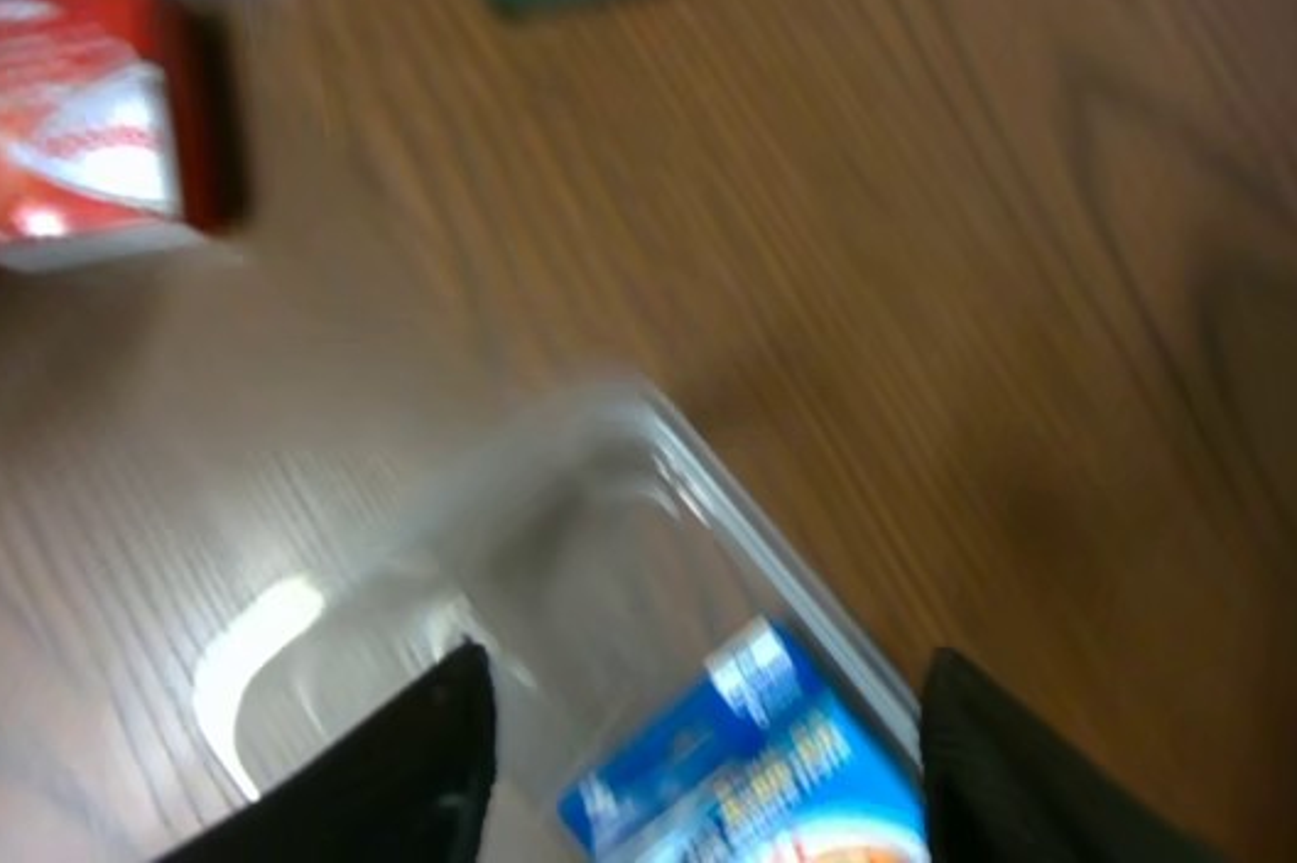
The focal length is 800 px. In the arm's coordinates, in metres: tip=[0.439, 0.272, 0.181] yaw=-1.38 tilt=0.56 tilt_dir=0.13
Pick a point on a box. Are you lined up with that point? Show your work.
Box: at (79, 175)
Spot straight below the gripper: (688, 584)
Offset right in the image ≈ -0.199 m
Offset up in the image ≈ 0.133 m
Image right, in the arm's axes = (cos(yaw), sin(yaw)) = (cos(-1.38), sin(-1.38)) = (0.190, -0.982)
Image up, in the arm's axes = (-sin(yaw), cos(yaw)) = (0.982, 0.190)
Move = offset right × image right + offset up × image up = -0.199 × (0.190, -0.982) + 0.133 × (0.982, 0.190) = (0.093, 0.221) m
Target = tip + move = (0.439, 0.272) + (0.093, 0.221) = (0.532, 0.493) m
Length of the move = √(0.093² + 0.221²) = 0.240 m
Lined up (within 0.02 m)? 0.240 ≥ 0.02, so no
